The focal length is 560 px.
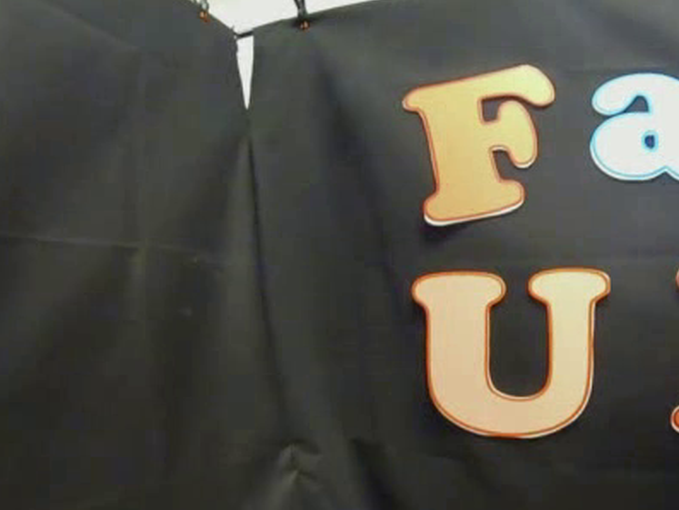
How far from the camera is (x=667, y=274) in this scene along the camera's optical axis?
76.1 centimetres

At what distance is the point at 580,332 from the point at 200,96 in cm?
79.7

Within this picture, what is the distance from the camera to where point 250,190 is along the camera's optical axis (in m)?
1.036

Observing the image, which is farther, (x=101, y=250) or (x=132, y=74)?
(x=132, y=74)

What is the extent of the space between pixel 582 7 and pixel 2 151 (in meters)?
1.019

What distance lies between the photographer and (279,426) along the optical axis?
37.32 inches

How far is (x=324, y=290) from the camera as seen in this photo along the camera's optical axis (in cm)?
102.5

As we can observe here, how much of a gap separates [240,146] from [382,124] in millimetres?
275

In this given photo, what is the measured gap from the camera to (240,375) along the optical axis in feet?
2.894

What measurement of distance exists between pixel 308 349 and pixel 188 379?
0.283m

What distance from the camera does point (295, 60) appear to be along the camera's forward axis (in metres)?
1.105

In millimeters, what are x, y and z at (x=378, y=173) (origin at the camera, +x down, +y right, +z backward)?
(-174, 73, -1012)

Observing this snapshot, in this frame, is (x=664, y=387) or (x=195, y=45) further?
(x=195, y=45)

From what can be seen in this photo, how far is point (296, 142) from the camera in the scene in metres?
1.061

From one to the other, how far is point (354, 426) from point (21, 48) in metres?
0.904

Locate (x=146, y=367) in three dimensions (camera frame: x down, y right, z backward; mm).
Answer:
(167, -261, -688)

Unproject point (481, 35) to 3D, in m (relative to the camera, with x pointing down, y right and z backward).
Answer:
(-0.498, 0.276, -0.978)

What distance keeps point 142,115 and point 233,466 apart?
2.117 ft

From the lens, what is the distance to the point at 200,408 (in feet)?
2.539

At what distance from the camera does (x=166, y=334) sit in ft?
2.442

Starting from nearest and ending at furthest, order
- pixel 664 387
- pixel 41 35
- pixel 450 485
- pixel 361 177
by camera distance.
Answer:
pixel 41 35
pixel 664 387
pixel 450 485
pixel 361 177

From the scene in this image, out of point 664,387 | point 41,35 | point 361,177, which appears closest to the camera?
point 41,35

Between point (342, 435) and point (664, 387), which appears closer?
point (664, 387)
